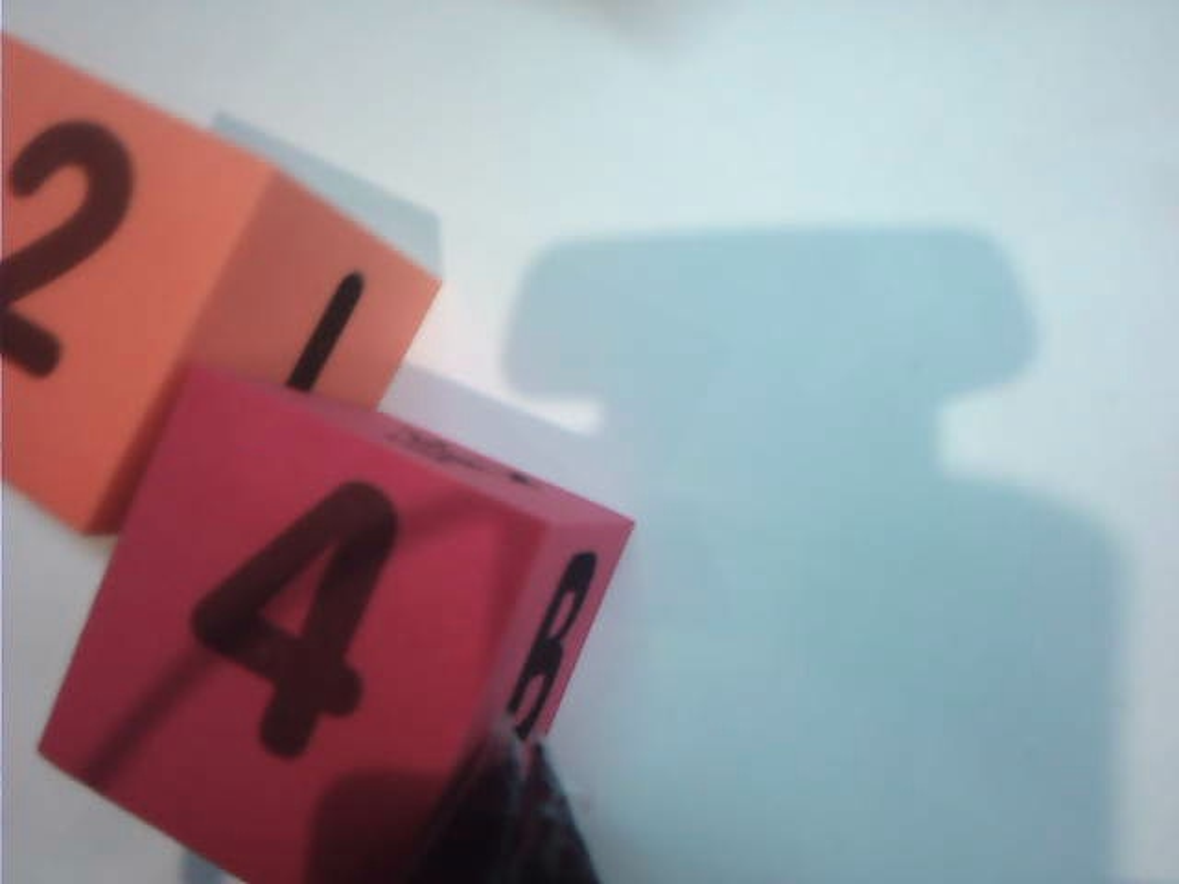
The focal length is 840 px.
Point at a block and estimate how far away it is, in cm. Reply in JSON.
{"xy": [161, 249], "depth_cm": 10.2}
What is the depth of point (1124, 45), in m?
0.128
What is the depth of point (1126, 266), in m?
0.125
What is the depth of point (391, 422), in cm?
13.1
